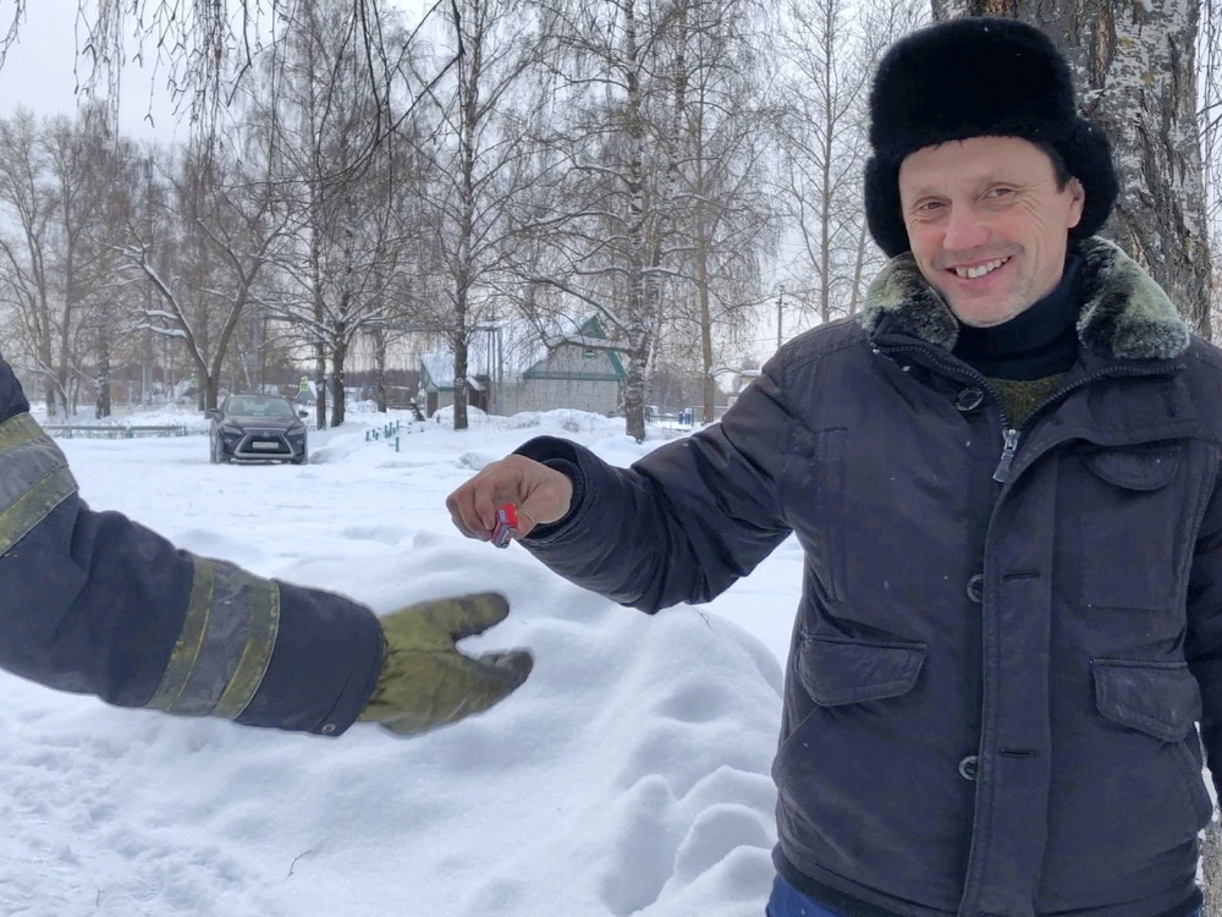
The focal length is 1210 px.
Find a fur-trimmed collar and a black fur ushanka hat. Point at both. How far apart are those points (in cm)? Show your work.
Fur-trimmed collar: at (1100, 311), depth ≈ 125.3 cm
Black fur ushanka hat: at (978, 106), depth ≈ 130.3 cm
Gap across the image ≈ 25.0 cm
Depth gap = 130.3 − 125.3 = 5.0 cm
Straight-line distance = √(gap across the image² + depth gap²) = √(25.0² + 5.0²) = 25.5 cm
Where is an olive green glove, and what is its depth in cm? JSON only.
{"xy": [440, 666], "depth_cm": 111.4}
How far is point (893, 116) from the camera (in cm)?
136.0
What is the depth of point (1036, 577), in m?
1.173
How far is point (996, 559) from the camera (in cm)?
118.8
